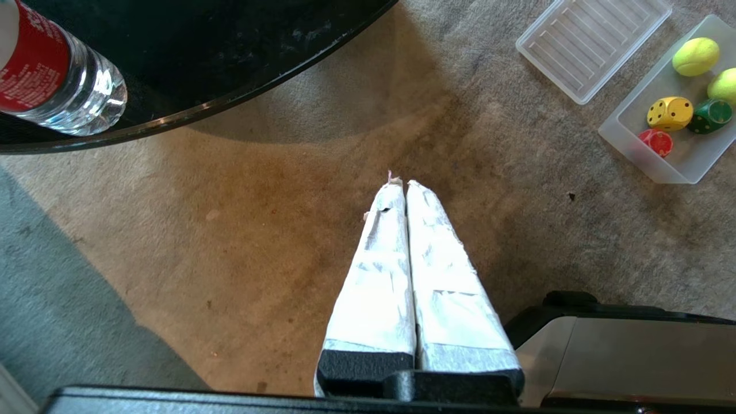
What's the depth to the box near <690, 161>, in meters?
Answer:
0.687 meters.
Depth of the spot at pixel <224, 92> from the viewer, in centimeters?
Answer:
29.0 centimeters.
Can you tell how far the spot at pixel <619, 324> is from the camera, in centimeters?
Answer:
45.1 centimeters.
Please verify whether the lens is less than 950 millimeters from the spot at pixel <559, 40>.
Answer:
Yes.
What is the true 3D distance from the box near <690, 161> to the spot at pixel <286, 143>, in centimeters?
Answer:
76.1 centimeters.
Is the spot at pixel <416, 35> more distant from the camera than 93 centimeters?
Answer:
No.
